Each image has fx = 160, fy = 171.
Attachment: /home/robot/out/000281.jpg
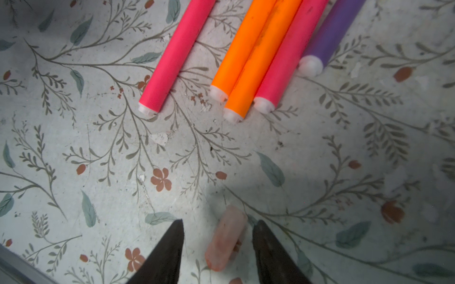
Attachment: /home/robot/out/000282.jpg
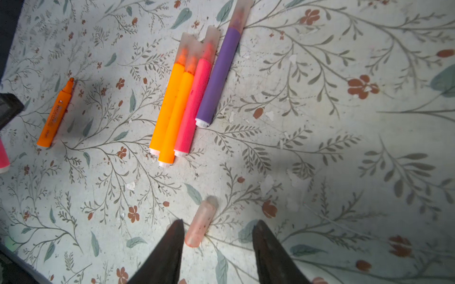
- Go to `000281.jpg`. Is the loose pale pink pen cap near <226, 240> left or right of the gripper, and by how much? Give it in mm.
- Right: 6 mm.
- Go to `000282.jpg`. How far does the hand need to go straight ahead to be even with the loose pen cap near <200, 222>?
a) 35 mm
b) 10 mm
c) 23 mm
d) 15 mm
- a
